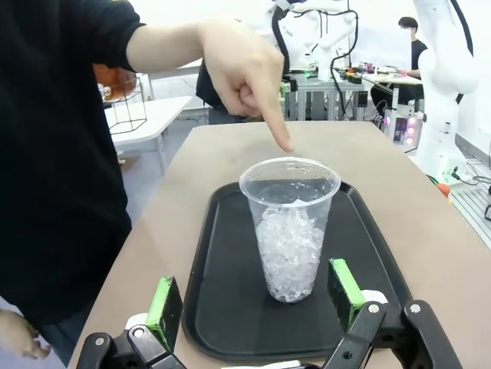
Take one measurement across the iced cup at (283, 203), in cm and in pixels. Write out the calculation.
True size ≈ 13.6 cm
Opposite edges: (265, 278), (295, 157)
Size in pixels = √((295 - 265)² + (278 - 157)²) = 125 px
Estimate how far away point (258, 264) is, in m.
0.368
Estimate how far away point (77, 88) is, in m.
0.358
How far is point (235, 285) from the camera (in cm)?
33.9
